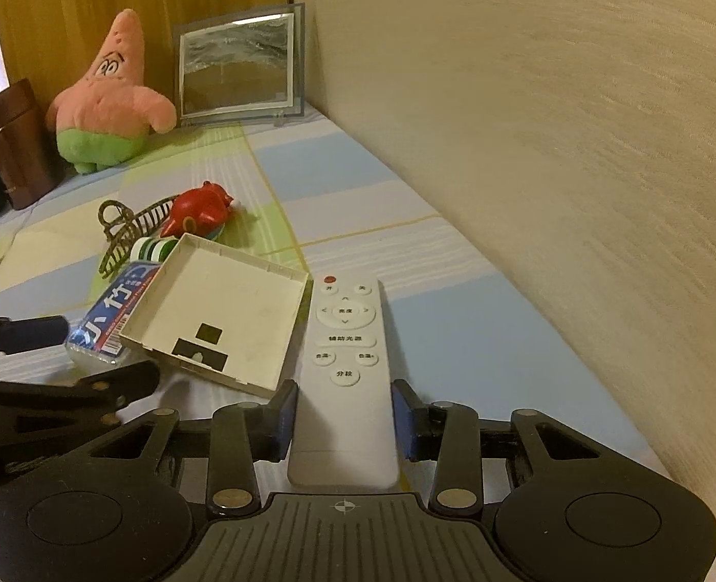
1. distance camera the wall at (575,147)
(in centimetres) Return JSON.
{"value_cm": 16.0}
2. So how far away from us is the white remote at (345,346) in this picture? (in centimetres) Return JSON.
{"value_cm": 15.6}
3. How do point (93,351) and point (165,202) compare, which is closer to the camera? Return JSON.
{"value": "point (93,351)"}
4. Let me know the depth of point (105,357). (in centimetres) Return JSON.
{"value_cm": 17.0}
